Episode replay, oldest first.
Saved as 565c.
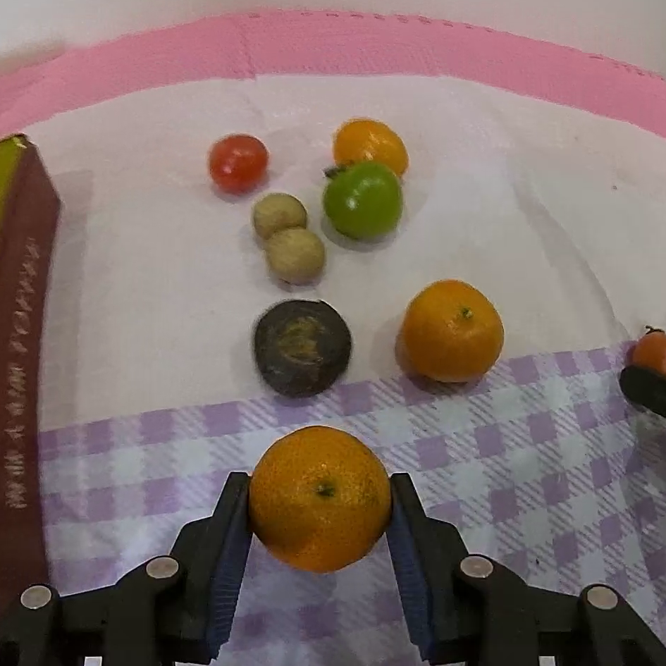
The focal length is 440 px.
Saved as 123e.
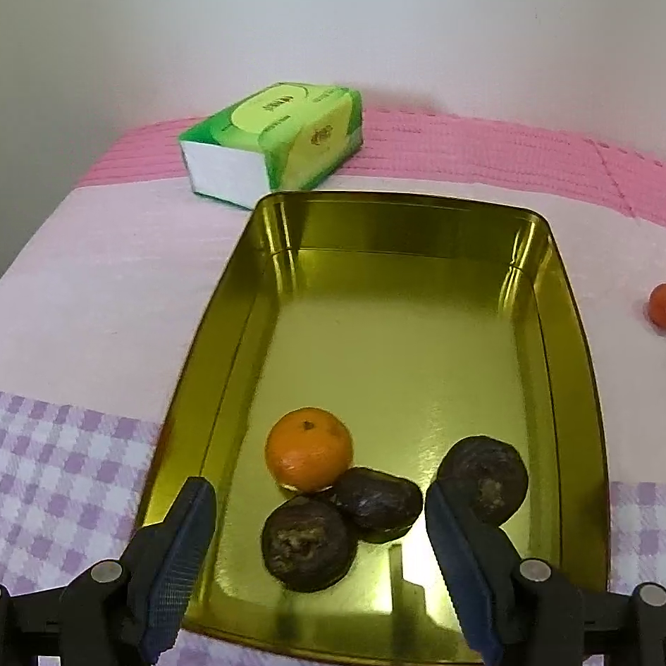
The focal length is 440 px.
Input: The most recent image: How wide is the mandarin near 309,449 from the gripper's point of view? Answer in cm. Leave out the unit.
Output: 3.8
